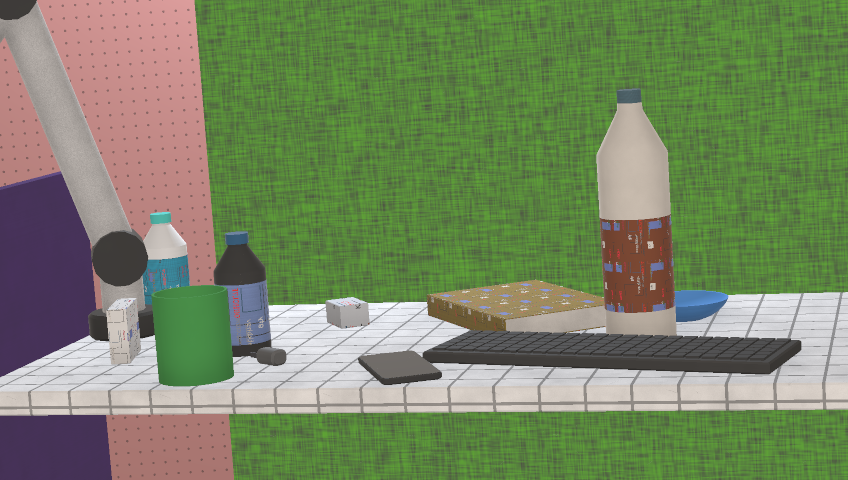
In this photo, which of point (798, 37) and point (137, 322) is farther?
point (798, 37)

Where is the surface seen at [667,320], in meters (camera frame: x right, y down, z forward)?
(0.301, 0.099, 2.317)

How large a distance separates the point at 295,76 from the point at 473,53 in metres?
0.301

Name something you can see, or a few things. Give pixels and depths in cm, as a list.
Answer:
- phone (399, 367): 223.0 cm
- keyboard (617, 351): 219.4 cm

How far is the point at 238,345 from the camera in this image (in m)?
2.403

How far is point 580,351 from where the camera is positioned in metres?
2.208

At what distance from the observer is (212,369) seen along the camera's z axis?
224.9cm

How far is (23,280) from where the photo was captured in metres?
2.639

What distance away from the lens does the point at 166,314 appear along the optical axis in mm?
2239

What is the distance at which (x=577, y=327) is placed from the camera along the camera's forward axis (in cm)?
242.6

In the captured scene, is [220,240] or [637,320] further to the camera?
[220,240]

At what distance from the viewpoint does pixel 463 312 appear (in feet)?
8.191

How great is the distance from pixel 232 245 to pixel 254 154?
28.17 inches

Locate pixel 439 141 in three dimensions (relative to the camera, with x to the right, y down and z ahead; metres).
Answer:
(0.025, -0.159, 3.024)

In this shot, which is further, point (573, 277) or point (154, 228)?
point (573, 277)

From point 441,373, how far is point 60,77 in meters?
0.724

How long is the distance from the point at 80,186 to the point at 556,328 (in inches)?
26.79

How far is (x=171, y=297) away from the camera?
7.575 ft
